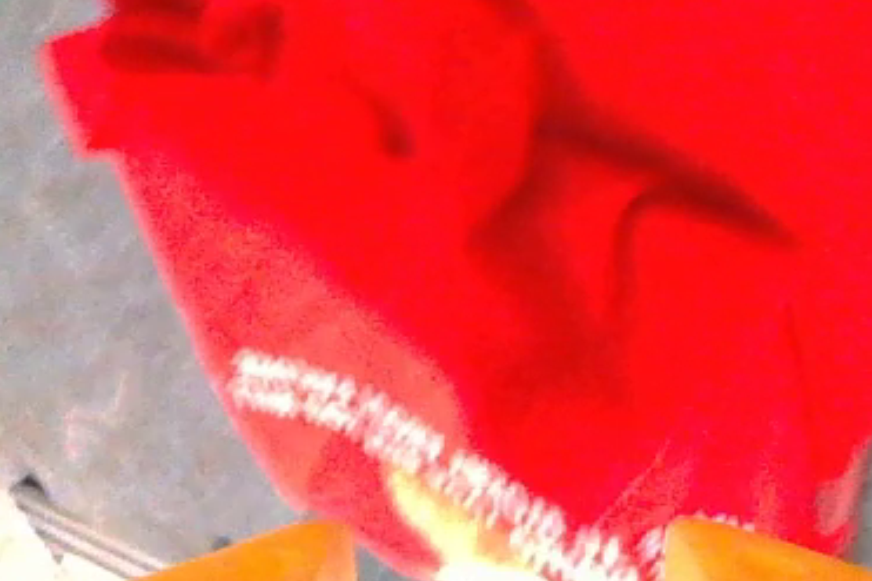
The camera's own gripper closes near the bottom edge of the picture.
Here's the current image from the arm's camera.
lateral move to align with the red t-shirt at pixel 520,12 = Right: 0.1 inches
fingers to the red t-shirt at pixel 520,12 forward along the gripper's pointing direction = 3.8 inches
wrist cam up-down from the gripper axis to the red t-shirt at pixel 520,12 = Up: 1.3 inches
